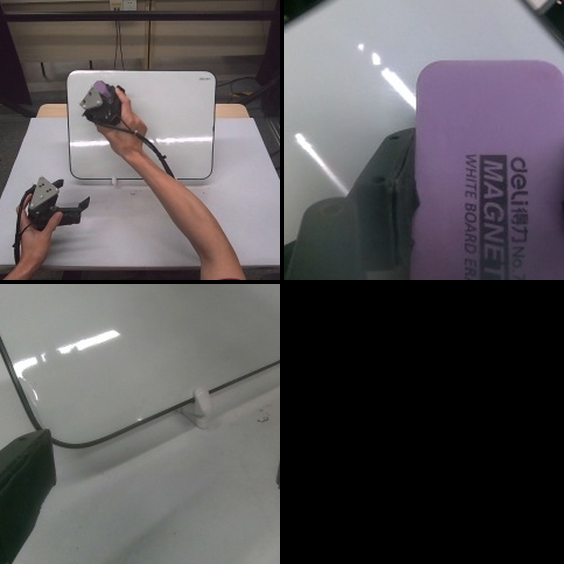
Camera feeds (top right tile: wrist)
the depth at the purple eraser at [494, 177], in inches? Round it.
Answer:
Around 3 in
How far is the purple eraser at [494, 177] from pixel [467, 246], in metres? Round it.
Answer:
Around 0.02 m
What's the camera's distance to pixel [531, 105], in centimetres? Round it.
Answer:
Around 9 cm
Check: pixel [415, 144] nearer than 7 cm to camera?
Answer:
Nope
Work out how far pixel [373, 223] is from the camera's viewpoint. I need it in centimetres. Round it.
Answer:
Around 7 cm
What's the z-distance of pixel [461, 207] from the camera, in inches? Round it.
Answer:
Around 3 in
